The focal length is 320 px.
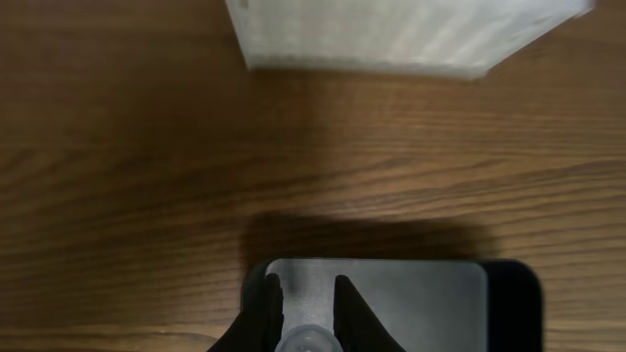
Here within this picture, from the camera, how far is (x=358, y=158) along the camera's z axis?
0.239 meters

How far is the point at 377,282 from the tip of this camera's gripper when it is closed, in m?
0.149

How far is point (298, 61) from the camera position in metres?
0.242

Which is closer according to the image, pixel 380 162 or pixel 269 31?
pixel 269 31

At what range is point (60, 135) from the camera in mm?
227

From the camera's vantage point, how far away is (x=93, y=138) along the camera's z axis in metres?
0.228

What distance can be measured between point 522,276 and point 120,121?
0.294 m

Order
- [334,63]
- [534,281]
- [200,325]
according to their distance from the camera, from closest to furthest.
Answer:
[534,281]
[200,325]
[334,63]

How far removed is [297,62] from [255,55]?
0.109 feet

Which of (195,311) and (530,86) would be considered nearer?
(195,311)

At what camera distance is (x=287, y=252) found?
0.748ft

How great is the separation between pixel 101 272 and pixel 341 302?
0.211 m

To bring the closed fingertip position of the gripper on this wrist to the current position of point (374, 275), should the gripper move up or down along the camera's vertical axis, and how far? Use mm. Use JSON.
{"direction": "down", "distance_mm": 36}

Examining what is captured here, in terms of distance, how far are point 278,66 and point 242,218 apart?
11.8 centimetres

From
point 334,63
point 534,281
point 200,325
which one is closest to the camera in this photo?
point 534,281

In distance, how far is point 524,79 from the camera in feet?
0.830

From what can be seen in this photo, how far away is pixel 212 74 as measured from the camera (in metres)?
0.237

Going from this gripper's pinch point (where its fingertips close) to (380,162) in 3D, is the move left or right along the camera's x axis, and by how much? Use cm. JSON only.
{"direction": "right", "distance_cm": 5.6}

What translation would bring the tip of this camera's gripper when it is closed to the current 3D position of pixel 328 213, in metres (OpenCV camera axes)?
(0.016, -0.009, 0.136)

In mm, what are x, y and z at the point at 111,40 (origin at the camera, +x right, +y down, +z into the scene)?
(-145, -102, 234)

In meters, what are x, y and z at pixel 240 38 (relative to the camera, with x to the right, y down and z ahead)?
(-0.047, -0.099, 0.226)

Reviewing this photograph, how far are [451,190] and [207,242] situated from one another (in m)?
0.185

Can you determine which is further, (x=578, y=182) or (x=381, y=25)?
(x=578, y=182)

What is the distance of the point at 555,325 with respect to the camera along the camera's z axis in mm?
237

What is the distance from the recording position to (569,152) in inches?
9.86

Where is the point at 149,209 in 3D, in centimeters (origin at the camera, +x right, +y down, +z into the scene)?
(-11.2, 2.3, 22.5)

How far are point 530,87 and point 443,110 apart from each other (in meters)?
0.077
